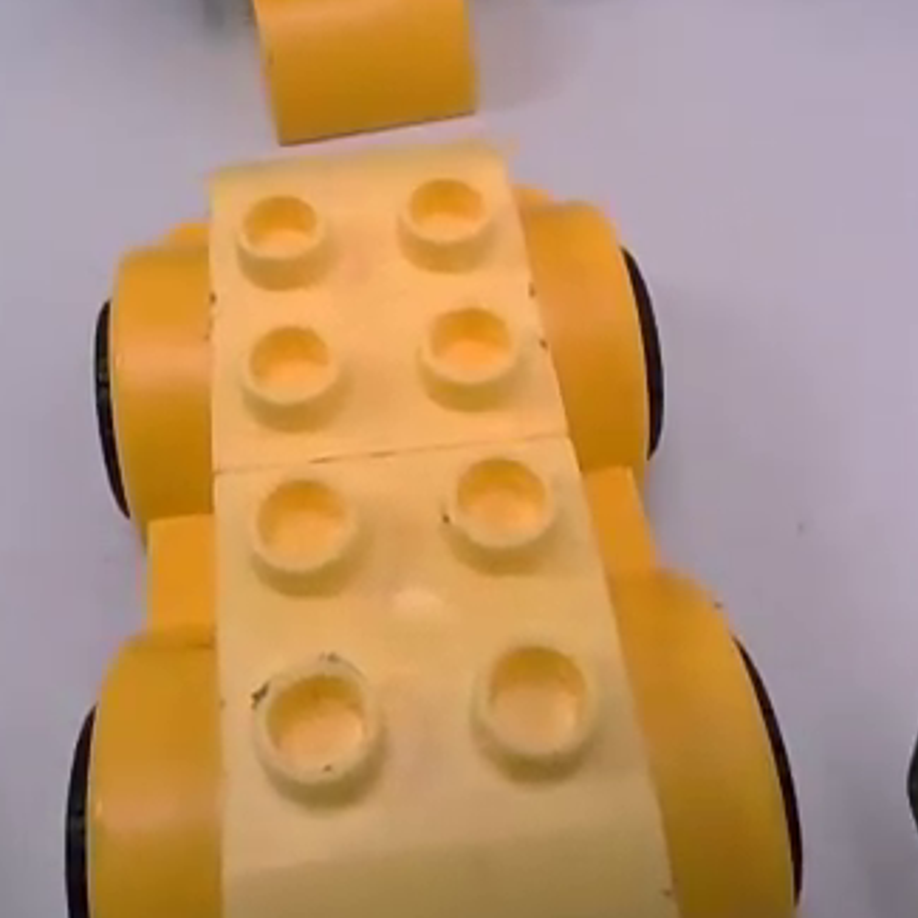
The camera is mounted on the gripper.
> Give the two-axis move, ignoring depth, that centers the gripper on the car at (396,413). Answer in m.
0.002 right and 0.023 up
> How far ahead of your fingertips is the car at (396,413), counting only the way the gripper faces (m)? Digits only.
0.016
